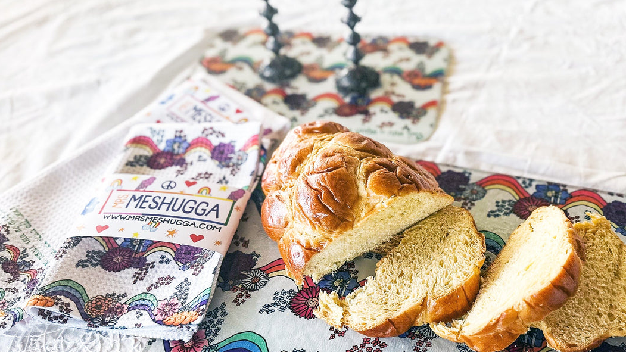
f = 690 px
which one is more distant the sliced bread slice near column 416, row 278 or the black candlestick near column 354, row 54 black candlestick
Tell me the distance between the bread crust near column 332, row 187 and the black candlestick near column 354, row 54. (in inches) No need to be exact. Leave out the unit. 9
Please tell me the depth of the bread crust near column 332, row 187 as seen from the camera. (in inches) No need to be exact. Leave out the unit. 20
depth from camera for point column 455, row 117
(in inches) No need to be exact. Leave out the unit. 26
